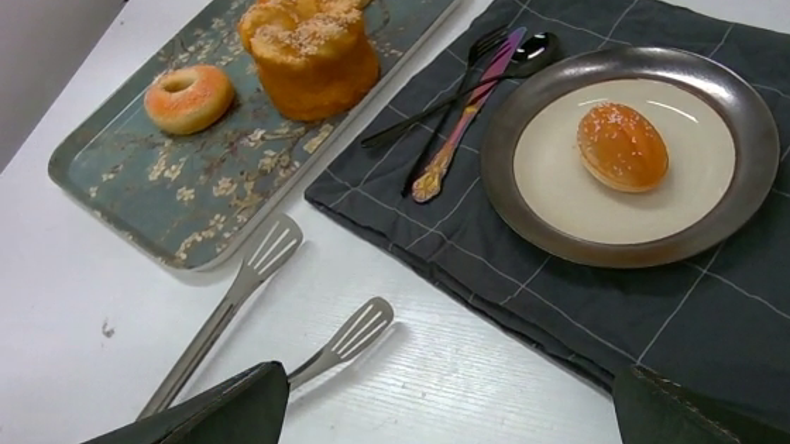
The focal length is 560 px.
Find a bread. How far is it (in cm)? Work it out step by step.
Position in the image: (622, 148)
Opposite edges: (586, 114), (656, 183)
Apparent span = sqrt((656 - 586)**2 + (183 - 114)**2) = 98 px
Physical span ~ 7.6 cm
Distance = focal length * physical span / apparent span = 560 * 7.6 / 98 = 43.4 cm
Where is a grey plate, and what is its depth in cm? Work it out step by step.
Position in the image: (687, 71)
Opposite edges: (481, 157), (778, 157)
Apparent span = 778 - 481 = 297 px
Physical span ~ 21.6 cm
Distance = focal length * physical span / apparent span = 560 * 21.6 / 297 = 40.7 cm
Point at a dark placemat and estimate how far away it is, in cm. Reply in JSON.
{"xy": [776, 324], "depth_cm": 35.9}
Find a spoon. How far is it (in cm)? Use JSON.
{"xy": [541, 50], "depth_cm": 51.9}
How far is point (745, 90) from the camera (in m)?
0.42
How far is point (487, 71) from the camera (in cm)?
53.6
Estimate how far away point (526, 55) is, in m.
0.52
